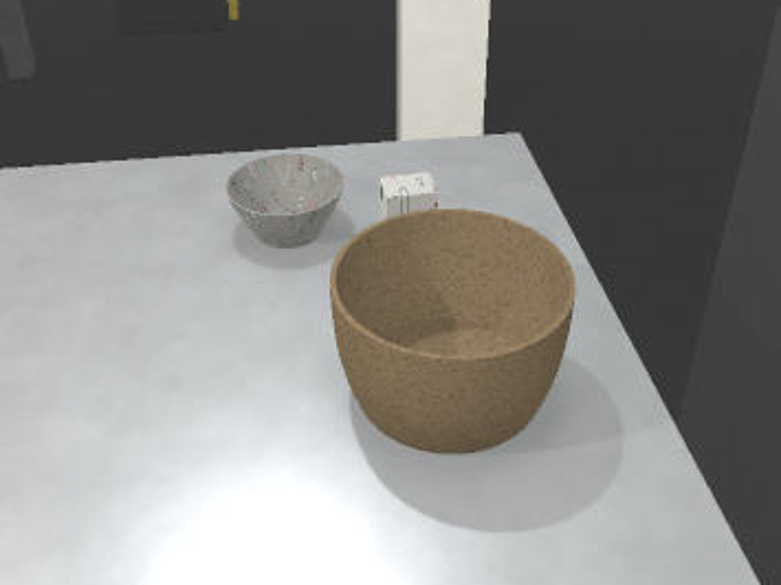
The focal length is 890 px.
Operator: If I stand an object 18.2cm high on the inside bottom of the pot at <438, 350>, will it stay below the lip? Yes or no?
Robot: No
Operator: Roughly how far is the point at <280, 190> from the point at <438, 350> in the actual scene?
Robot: About 30.2cm
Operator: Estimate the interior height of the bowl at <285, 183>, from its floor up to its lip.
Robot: About 5.3cm
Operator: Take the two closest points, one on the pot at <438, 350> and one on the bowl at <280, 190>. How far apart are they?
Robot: About 13.1cm
